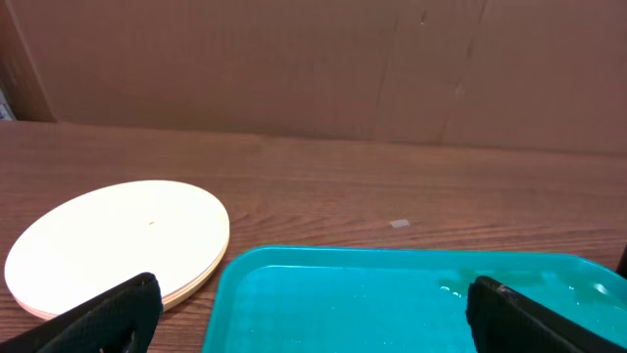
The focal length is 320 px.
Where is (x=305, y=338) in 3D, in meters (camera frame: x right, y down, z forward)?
(-0.008, 0.130, 0.255)

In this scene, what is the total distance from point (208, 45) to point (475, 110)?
50.5 centimetres

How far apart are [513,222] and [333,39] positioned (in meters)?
0.390

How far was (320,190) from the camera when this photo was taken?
0.454m

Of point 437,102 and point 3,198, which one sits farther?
point 437,102

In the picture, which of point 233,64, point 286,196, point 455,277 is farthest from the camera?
point 233,64

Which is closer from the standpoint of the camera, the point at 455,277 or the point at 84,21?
the point at 455,277

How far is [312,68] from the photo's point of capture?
0.556 meters

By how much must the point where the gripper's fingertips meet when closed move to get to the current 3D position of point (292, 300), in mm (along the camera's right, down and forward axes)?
(-19, 77, 190)

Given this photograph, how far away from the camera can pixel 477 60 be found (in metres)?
0.558

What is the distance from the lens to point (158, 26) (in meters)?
0.519

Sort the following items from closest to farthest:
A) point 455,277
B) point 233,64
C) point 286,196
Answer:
point 455,277, point 286,196, point 233,64

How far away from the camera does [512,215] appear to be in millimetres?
442

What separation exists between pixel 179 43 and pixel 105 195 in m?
0.306

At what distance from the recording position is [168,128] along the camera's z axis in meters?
0.615

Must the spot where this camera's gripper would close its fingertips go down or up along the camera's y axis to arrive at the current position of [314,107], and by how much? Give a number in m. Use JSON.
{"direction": "up", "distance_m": 0.165}

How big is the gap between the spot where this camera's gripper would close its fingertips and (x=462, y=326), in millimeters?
246

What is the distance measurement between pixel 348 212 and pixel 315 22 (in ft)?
1.040

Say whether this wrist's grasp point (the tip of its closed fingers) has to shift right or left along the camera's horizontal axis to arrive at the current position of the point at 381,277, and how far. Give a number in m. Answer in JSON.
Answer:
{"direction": "right", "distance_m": 0.068}

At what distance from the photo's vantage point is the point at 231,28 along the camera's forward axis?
52.0 centimetres

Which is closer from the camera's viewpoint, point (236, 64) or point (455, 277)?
point (455, 277)

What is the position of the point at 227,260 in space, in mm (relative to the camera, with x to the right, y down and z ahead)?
(-90, 85, 326)

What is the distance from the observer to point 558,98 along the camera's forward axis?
0.606 metres

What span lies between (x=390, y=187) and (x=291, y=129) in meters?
0.238

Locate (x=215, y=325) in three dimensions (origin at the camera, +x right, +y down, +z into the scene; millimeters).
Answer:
(-78, 115, 246)

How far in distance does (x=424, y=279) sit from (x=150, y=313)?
0.288 metres

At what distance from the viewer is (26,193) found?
1.274 feet
